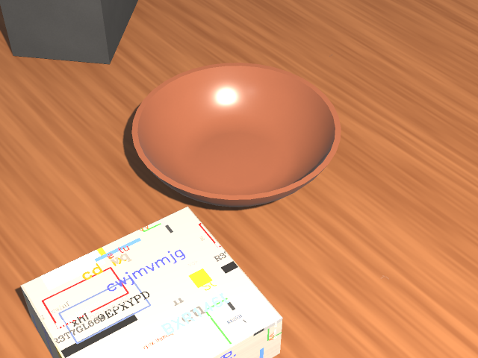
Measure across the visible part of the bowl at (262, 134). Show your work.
True span ≈ 10.8 cm
Opposite edges: (132, 134), (340, 134)
Span in the image = 340 − 132 = 208 px
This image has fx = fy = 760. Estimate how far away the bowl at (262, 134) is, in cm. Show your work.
Distance = focal length × true span / span in the image = 760 × 10.8 / 208 = 39.5 cm
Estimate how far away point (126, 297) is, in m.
0.319
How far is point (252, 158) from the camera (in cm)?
41.6
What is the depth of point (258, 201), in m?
0.365
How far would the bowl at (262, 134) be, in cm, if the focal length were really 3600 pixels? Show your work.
Distance = focal length × true span / span in the image = 3600 × 10.8 / 208 = 186.9 cm
